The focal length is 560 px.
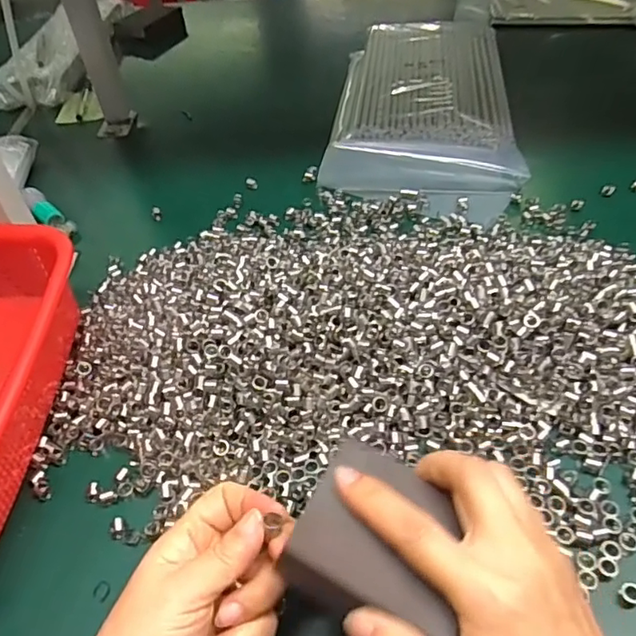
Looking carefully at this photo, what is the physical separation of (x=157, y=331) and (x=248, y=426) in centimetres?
10.6

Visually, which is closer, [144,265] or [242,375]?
[242,375]

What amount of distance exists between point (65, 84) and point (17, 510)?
2.211 feet

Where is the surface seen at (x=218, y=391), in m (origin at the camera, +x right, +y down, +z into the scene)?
(-0.068, 0.051, 0.387)

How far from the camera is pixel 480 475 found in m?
0.244

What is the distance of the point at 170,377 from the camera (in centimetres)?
39.8

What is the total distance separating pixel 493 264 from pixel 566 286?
0.179ft

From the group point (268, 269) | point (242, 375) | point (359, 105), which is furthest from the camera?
point (359, 105)

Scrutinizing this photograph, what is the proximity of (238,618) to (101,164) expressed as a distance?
2.058ft

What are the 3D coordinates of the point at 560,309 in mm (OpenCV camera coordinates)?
(170, -6, 395)

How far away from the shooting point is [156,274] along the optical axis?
19.51 inches

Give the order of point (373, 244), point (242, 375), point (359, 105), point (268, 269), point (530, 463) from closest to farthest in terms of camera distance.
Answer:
point (530, 463)
point (242, 375)
point (268, 269)
point (373, 244)
point (359, 105)

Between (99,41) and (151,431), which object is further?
(99,41)

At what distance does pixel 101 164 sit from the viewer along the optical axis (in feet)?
2.396

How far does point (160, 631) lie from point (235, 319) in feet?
0.709

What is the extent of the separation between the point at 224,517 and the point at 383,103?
524 millimetres

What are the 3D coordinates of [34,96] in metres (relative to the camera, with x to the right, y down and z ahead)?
(-0.404, -0.316, 0.803)

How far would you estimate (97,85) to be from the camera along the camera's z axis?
28.27 inches

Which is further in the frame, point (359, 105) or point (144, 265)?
point (359, 105)

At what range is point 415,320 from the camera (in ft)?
1.301

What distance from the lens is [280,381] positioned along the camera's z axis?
382mm

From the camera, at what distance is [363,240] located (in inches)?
20.50

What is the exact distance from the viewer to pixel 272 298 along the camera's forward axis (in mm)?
422
